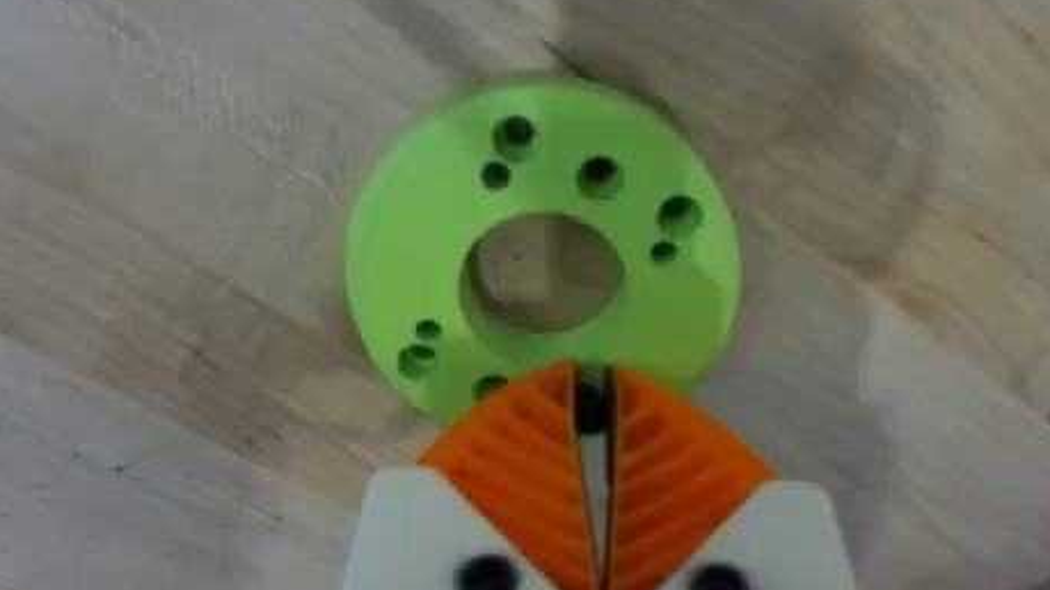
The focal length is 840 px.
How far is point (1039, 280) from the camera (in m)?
0.212
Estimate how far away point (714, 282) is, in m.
0.188
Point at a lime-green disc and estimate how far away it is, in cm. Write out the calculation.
Location: (543, 147)
Opposite edges: (346, 269), (731, 217)
Span in pixels = sqrt((731 - 346)**2 + (269 - 217)**2) = 388 px
True span ~ 8.5 cm
Distance from the camera = focal length * true span / span in pixels = 840 * 8.5 / 388 = 18.4 cm
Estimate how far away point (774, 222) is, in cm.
20.2
